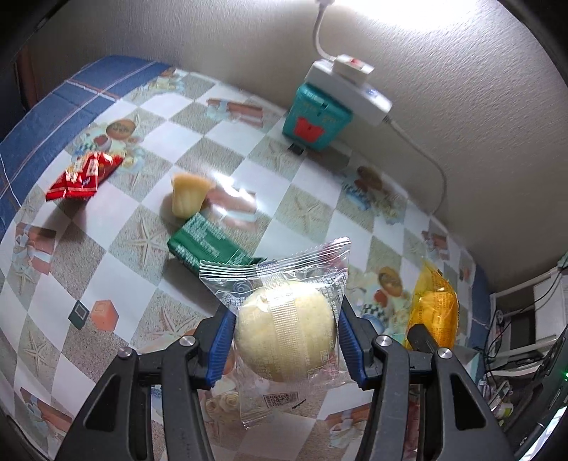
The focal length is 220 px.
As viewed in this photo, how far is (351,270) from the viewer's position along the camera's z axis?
0.254 metres

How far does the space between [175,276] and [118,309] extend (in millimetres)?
67

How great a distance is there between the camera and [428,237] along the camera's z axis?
0.345m

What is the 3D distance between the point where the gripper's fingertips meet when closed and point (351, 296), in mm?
140

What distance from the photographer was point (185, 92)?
0.267 meters

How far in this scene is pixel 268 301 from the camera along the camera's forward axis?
0.105m

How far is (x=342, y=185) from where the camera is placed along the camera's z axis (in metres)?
0.302

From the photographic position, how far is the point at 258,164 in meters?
0.261

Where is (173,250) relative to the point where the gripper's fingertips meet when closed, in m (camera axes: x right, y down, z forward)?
(-0.092, -0.029, 0.037)

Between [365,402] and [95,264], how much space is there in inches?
13.09

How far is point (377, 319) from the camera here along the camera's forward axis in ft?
0.800

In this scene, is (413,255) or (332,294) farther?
(413,255)

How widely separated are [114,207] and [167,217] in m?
0.066

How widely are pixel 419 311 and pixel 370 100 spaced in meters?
0.238

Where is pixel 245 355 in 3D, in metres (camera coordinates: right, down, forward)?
(-0.019, 0.056, 0.098)

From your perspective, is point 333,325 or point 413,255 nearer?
point 333,325

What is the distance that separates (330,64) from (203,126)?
192 millimetres

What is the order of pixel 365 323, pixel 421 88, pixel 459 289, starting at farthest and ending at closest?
pixel 459 289 > pixel 421 88 > pixel 365 323

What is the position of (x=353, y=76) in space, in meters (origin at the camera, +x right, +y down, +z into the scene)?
(0.086, -0.204, 0.199)

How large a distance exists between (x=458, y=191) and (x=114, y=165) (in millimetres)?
551

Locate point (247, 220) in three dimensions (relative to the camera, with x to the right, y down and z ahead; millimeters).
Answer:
(-38, -25, 229)

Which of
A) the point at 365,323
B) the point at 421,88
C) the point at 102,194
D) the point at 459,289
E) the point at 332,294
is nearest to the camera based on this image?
the point at 365,323

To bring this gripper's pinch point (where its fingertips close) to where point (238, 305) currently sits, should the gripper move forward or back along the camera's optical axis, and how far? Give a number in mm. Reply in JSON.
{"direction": "back", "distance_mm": 23}

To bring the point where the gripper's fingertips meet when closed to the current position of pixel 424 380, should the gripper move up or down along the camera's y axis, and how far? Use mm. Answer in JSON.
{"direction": "down", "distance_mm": 21}

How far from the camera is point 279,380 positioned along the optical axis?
0.097 m

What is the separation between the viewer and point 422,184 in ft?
1.128

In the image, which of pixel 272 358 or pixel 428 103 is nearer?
pixel 272 358
